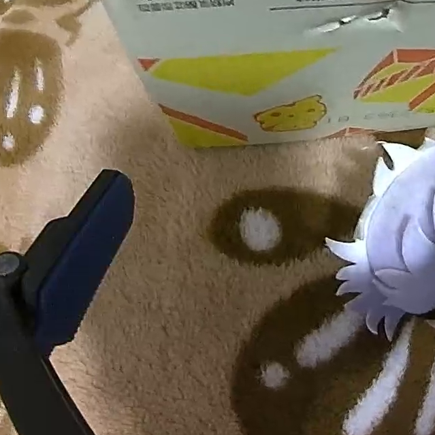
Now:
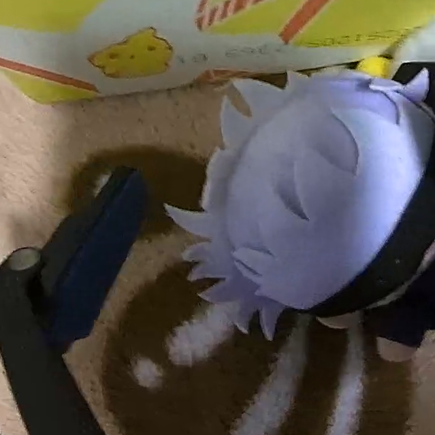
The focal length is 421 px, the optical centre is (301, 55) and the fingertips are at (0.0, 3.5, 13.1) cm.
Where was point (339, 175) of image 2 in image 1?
out of view
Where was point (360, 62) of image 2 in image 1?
out of view
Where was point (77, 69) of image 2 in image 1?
[239, 123]
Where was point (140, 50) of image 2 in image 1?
[300, 111]
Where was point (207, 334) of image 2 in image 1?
[332, 340]
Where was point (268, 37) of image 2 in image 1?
[400, 105]
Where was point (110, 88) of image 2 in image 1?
[259, 138]
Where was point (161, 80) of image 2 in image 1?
[304, 134]
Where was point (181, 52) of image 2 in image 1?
[331, 114]
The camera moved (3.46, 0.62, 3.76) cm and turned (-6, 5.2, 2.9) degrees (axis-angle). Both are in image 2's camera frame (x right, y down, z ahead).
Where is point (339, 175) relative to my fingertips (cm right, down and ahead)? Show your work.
Same point in image 1: out of view, so can't triangulate
Estimated depth ≈ 9.3 cm
Right of the camera = (x − centre x) × depth ÷ focal length = (339 − 301) × 9.3 ÷ 421 = 0.8 cm
Down from the camera = (y − centre y) × depth ÷ focal length = (175 − 55) × 9.3 ÷ 421 = 2.7 cm
Offset = (right, down, depth) − fingertips = (0.8, 2.7, 9.3) − (0.0, 3.5, 13.1) = (0.8, -0.8, -3.8) cm
Between the fingers? maybe
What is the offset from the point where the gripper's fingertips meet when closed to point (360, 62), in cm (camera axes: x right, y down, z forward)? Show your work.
Same point in image 1: out of view, so can't triangulate
Estimated depth ≈ 15.3 cm
Right of the camera = (x − centre x) × depth ÷ focal length = (360 − 301) × 15.3 ÷ 421 = 2.1 cm
Down from the camera = (y − centre y) × depth ÷ focal length = (62 − 55) × 15.3 ÷ 421 = 0.3 cm
Offset = (right, down, depth) − fingertips = (2.1, 0.3, 15.3) − (0.0, 3.5, 13.1) = (2.1, -3.2, 2.2) cm
Between the fingers? no
